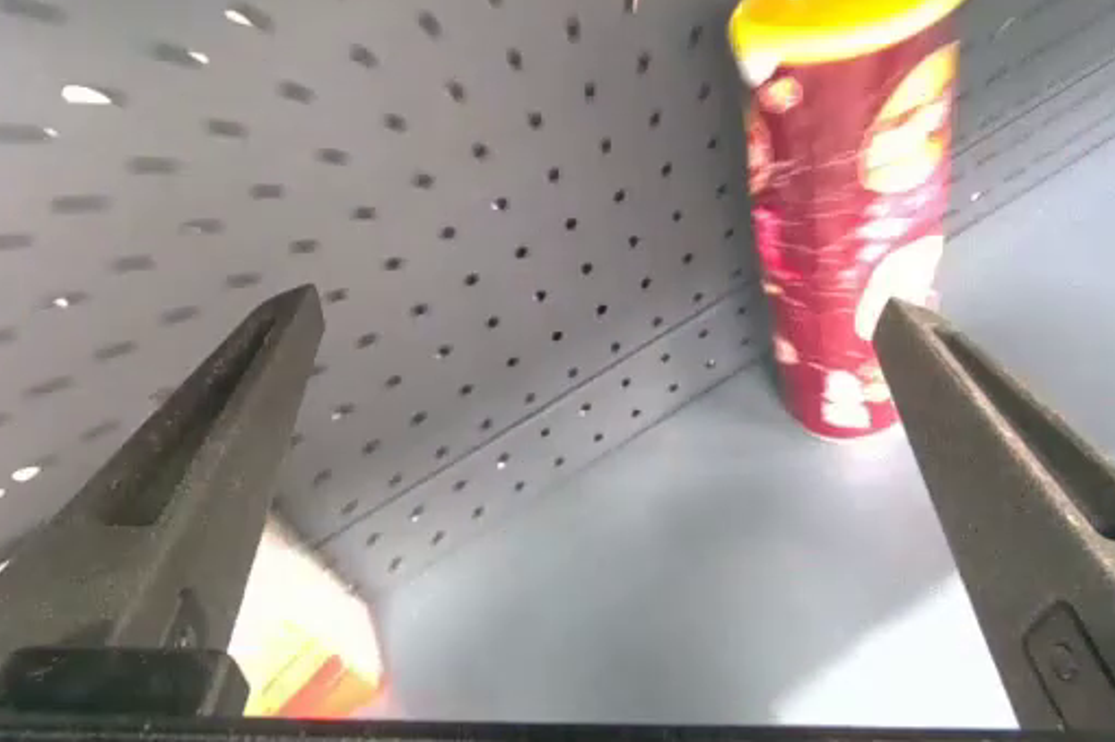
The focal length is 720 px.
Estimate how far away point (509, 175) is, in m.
0.273
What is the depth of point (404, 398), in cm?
30.8
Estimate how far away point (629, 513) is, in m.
0.361
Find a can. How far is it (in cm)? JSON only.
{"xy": [843, 44], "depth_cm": 22.5}
